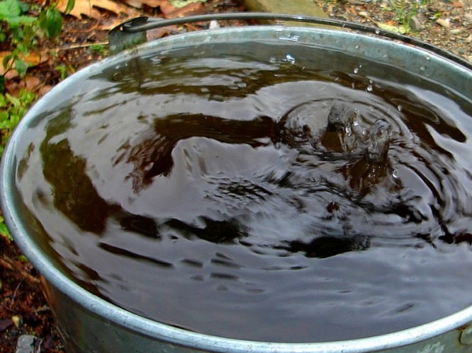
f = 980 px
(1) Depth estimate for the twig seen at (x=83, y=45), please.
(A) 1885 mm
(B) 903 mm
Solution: B
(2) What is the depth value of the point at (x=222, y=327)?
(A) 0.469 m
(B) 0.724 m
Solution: A
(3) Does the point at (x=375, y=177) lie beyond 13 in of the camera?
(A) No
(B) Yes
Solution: B
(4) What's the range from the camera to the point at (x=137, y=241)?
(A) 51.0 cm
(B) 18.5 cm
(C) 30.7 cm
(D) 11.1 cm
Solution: A
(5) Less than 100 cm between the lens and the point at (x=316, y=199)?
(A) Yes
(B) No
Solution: A
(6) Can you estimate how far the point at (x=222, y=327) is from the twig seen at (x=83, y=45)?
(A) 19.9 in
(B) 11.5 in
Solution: A
